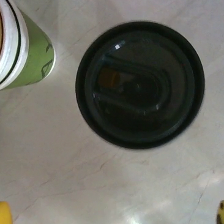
Q1. How far does the takeout coffee at (140, 84) lie from the point of view of this shot? Measure in m. Round it. Leave out the unit.
A1. 0.16

Q2. Estimate, in the real 3D scene, the distance from the spot at pixel (149, 53) to the spot at pixel (73, 155). Measure in m. Round it. Leave out the unit.
A2. 0.18

Q3. Of the spot at pixel (49, 15) and the spot at pixel (149, 53), which is a longer way from the camera?
A3. spot at pixel (49, 15)

Q4. Tell me the distance from the viewpoint to the spot at pixel (73, 155). Measure in m. Round it. Leave out the unit.
A4. 0.29

Q5. How far is the spot at pixel (218, 81) from where the picture was taken? Measure in m. Round it. Leave out the unit.
A5. 0.27

Q6. Of the spot at pixel (174, 87) and the spot at pixel (177, 196), which is a longer way from the camera?
A6. spot at pixel (177, 196)

Q7. I want to know how far the spot at pixel (70, 12) is from the camera. Measure in m. Round it. Leave out the unit.
A7. 0.28

